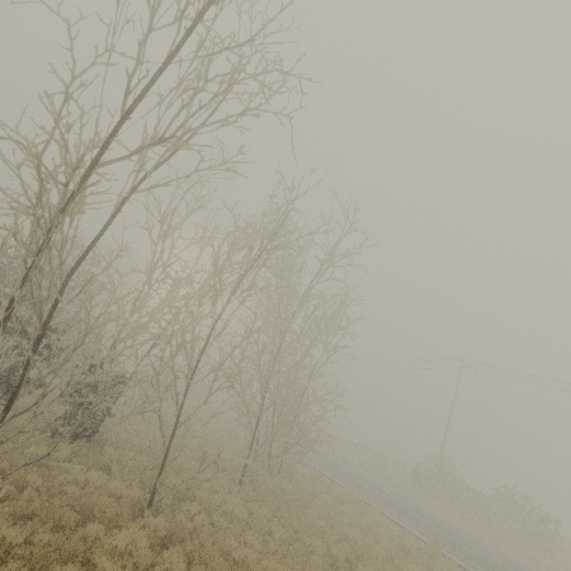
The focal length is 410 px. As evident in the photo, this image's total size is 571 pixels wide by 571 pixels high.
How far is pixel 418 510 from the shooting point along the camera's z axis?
2542 centimetres

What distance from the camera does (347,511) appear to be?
57.9ft

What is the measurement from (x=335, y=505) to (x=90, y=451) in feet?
36.9

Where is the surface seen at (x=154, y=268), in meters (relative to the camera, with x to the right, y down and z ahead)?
(-5.09, -0.69, 15.07)

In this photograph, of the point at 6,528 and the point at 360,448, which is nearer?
the point at 6,528

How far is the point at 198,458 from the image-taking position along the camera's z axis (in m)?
17.2

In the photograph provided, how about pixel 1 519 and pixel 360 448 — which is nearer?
pixel 1 519

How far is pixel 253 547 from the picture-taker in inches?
416

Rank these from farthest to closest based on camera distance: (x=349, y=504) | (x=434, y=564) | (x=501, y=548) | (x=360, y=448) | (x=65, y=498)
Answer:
(x=360, y=448)
(x=501, y=548)
(x=349, y=504)
(x=434, y=564)
(x=65, y=498)

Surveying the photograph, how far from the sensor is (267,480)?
59.1ft

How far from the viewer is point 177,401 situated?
10866 millimetres

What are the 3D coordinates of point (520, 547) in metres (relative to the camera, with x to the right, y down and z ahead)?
(13.68, 15.39, 26.24)

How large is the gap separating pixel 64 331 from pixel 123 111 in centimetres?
878

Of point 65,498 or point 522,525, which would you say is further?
point 522,525

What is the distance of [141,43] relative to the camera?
6027 millimetres

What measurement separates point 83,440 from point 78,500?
13.7 feet

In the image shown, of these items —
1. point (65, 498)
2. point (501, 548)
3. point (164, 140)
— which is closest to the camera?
point (164, 140)

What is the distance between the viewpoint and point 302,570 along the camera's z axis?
10.6 meters

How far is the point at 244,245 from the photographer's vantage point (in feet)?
55.4

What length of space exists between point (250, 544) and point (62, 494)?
4.67m

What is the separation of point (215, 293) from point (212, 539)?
609 cm

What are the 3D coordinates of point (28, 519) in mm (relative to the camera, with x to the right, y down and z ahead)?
(-5243, 4718, 8009)
